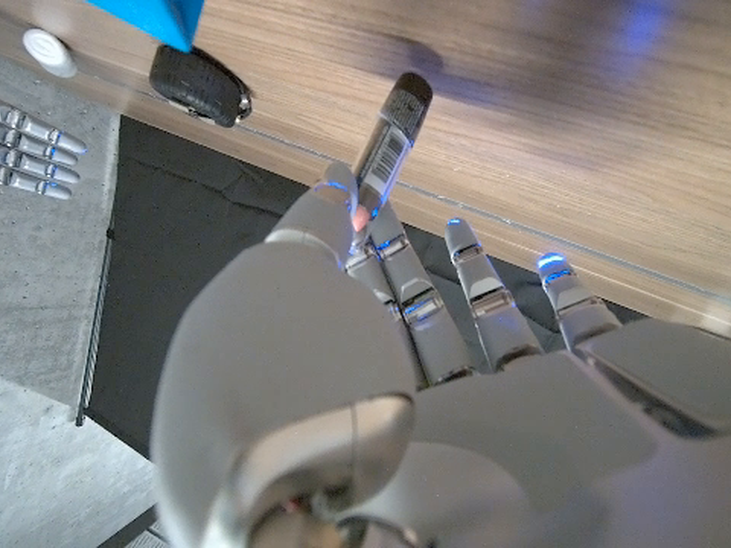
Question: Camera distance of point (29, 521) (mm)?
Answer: It's about 1040 millimetres away.

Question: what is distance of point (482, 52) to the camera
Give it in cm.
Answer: It's roughly 14.2 centimetres from the lens.

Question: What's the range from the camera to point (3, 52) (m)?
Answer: Maybe 0.646 metres.

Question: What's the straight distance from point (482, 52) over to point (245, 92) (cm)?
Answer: I'd say 22.3 centimetres.

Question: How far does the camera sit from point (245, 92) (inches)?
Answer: Its depth is about 11.7 inches.

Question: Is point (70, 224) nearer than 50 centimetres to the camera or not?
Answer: Nope

